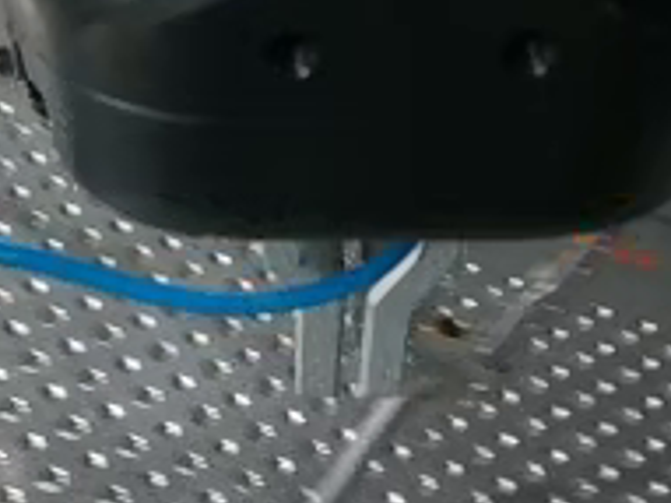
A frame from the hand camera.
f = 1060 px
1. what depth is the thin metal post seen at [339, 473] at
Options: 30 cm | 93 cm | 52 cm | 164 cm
30 cm
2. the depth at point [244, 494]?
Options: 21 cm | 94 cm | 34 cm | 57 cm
34 cm
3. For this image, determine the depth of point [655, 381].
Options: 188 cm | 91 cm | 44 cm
44 cm
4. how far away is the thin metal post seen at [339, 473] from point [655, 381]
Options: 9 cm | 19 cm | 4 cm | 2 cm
19 cm
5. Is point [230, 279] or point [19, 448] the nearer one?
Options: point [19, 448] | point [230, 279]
point [19, 448]
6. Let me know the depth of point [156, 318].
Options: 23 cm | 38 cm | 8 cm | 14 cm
38 cm
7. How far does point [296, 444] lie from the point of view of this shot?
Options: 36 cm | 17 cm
36 cm
